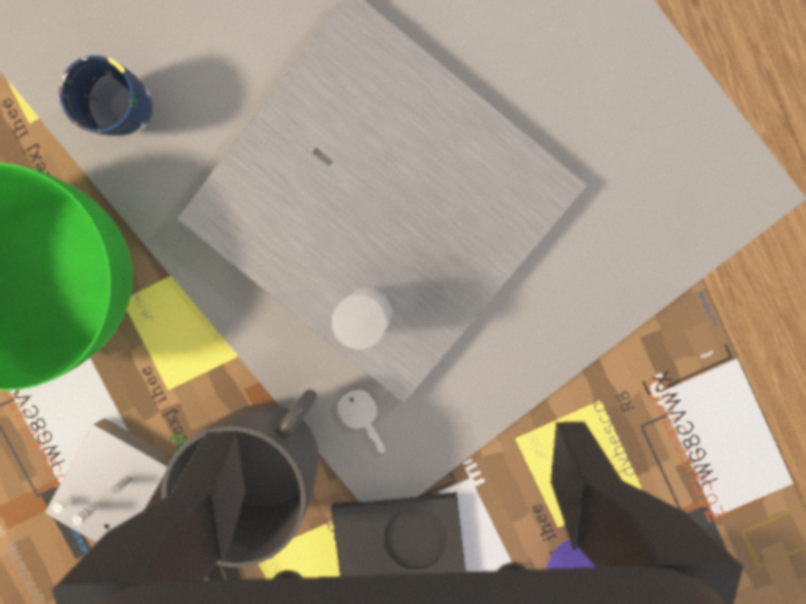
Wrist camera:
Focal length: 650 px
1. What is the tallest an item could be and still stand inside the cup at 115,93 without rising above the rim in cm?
5
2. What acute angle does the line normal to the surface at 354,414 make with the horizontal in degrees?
90
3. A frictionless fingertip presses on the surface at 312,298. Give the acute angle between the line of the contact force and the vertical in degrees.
0
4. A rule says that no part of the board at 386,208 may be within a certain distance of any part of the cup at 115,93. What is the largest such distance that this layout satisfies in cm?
5
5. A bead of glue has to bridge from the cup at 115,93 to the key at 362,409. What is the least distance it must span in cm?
23
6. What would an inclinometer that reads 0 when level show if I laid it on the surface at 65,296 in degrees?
0
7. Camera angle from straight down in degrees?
6
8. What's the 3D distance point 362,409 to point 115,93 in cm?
28
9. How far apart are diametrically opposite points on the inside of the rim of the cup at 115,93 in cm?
4
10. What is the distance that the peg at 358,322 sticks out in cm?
6
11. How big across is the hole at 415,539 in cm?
5
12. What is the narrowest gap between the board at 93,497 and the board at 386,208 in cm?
14
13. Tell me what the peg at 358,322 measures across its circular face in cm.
3
